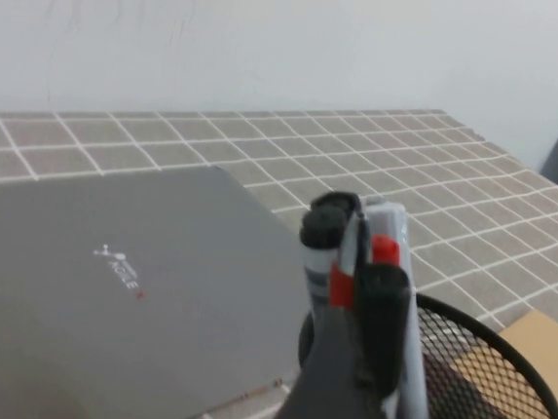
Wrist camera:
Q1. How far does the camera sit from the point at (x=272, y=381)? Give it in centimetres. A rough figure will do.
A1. The point at (x=272, y=381) sits about 30 centimetres away.

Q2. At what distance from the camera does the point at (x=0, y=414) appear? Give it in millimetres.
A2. The point at (x=0, y=414) sits about 240 millimetres away.

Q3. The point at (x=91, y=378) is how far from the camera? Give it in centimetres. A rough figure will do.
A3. 27 centimetres, roughly.

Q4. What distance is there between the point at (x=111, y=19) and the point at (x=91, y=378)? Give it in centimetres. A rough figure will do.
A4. The distance is about 33 centimetres.

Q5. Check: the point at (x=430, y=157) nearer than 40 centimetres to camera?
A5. No.

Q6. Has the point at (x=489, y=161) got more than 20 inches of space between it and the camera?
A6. Yes.

